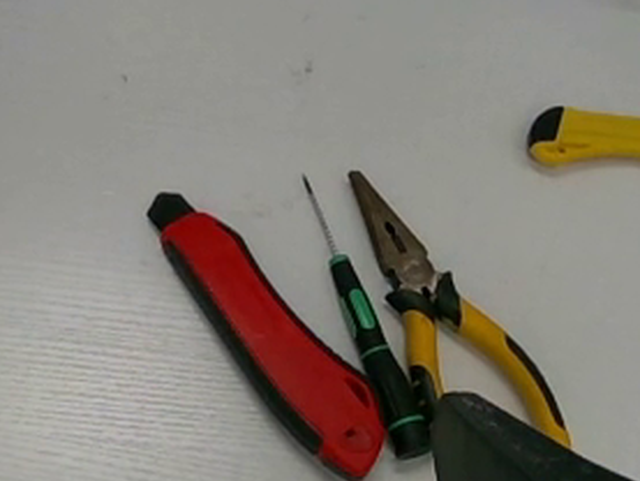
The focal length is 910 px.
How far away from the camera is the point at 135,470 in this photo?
1.200 ft

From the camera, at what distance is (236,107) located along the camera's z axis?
18.02 inches

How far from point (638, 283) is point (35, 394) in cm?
28.6

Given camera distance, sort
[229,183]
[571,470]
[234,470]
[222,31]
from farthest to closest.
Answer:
1. [222,31]
2. [229,183]
3. [234,470]
4. [571,470]

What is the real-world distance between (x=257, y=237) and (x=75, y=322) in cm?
9.4

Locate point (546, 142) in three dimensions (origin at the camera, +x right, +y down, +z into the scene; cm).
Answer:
(11.0, -4.7, 46.2)

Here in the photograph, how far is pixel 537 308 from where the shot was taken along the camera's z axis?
17.05 inches

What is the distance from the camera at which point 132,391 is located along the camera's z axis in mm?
381

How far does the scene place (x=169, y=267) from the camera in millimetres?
411

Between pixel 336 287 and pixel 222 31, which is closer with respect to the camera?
pixel 336 287

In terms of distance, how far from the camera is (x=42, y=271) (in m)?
0.400

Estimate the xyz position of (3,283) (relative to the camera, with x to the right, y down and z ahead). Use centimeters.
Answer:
(-14.2, 1.9, 39.4)

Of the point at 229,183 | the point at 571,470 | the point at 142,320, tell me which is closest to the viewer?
the point at 571,470

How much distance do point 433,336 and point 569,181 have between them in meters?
0.123

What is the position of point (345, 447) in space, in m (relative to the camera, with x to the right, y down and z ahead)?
(0.010, 0.083, 0.362)

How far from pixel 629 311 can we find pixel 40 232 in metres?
0.278

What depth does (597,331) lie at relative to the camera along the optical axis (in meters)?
0.432

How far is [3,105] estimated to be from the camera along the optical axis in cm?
43.6

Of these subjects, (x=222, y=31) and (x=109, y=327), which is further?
(x=222, y=31)

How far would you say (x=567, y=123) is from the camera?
18.42 inches

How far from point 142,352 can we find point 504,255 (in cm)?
17.9

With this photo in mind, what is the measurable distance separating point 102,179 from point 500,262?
0.193m

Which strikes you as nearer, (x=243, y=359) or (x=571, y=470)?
(x=571, y=470)
